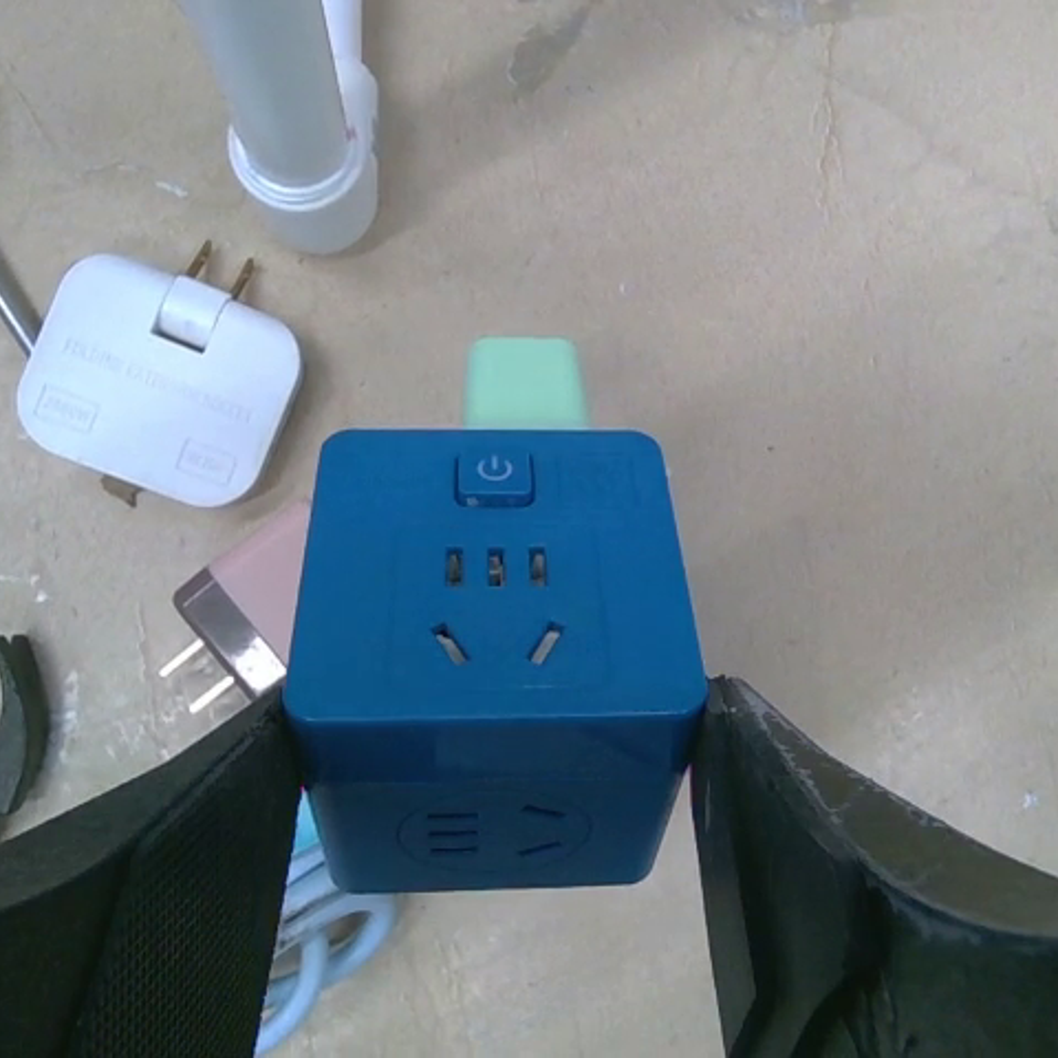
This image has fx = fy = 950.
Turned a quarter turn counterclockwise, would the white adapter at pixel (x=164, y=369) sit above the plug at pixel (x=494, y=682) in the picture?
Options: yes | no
no

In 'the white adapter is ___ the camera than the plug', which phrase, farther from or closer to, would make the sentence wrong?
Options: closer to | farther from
closer to

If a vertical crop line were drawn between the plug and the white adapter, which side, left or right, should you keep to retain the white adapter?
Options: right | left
left

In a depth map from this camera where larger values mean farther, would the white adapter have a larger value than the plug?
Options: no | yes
yes

